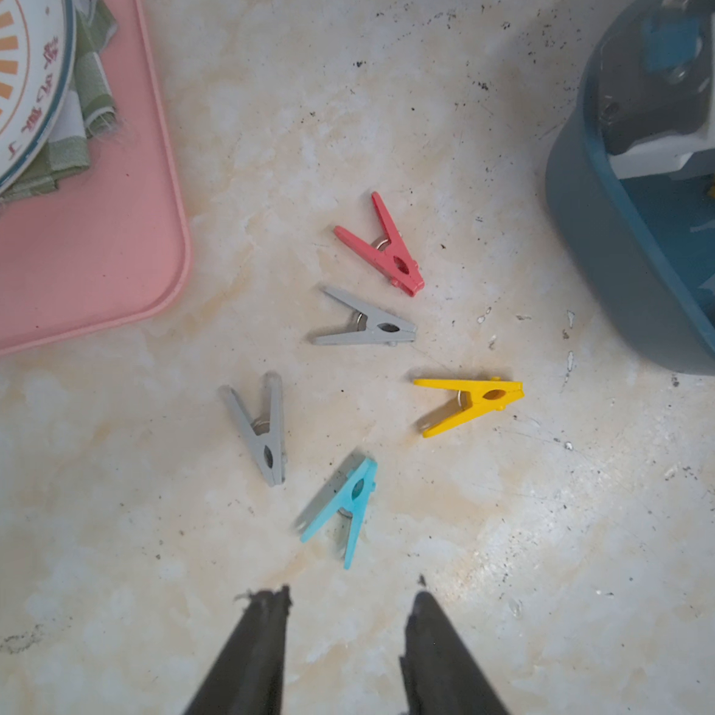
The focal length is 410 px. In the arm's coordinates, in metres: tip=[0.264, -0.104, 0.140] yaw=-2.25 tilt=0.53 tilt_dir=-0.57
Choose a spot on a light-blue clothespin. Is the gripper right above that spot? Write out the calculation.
Light-blue clothespin: pixel (351, 498)
Going straight down, the gripper lands at: (344, 486)
Offset right in the image ≈ 0.003 m
Offset up in the image ≈ -0.005 m
Image right, in the arm's axes = (cos(yaw), sin(yaw)) = (cos(-2.25), sin(-2.25)) = (-0.628, -0.778)
Image up, in the arm's axes = (-sin(yaw), cos(yaw)) = (0.778, -0.628)
Move = offset right × image right + offset up × image up = 0.003 × (-0.628, -0.778) + (-0.005) × (0.778, -0.628) = (-0.006, 0.001) m
Target = tip + move = (0.264, -0.104) + (-0.006, 0.001) = (0.258, -0.103) m
Length of the move = √((-0.006)² + 0.001²) = 0.006 m
Lined up (within 0.02 m)? 0.006 < 0.02, so yes
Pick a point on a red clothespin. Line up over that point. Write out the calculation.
Red clothespin: pixel (392, 260)
Going straight down, the gripper lands at: (344, 486)
Offset right in the image ≈ 0.026 m
Offset up in the image ≈ 0.111 m
Image right, in the arm's axes = (cos(yaw), sin(yaw)) = (cos(-2.25), sin(-2.25)) = (-0.628, -0.778)
Image up, in the arm's axes = (-sin(yaw), cos(yaw)) = (0.778, -0.628)
Move = offset right × image right + offset up × image up = 0.026 × (-0.628, -0.778) + 0.111 × (0.778, -0.628) = (0.070, -0.090) m
Target = tip + move = (0.264, -0.104) + (0.070, -0.090) = (0.334, -0.194) m
Length of the move = √(0.070² + (-0.090)²) = 0.114 m
Lined up to begin with (within 0.02 m)? 0.114 ≥ 0.02, so no
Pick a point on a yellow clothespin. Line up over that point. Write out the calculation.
Yellow clothespin: pixel (485, 397)
Going straight down, the gripper lands at: (344, 486)
Offset right in the image ≈ 0.074 m
Offset up in the image ≈ 0.044 m
Image right, in the arm's axes = (cos(yaw), sin(yaw)) = (cos(-2.25), sin(-2.25)) = (-0.628, -0.778)
Image up, in the arm's axes = (-sin(yaw), cos(yaw)) = (0.778, -0.628)
Move = offset right × image right + offset up × image up = 0.074 × (-0.628, -0.778) + 0.044 × (0.778, -0.628) = (-0.012, -0.085) m
Target = tip + move = (0.264, -0.104) + (-0.012, -0.085) = (0.252, -0.189) m
Length of the move = √((-0.012)² + (-0.085)²) = 0.086 m
Lined up to begin with (within 0.02 m)? 0.086 ≥ 0.02, so no
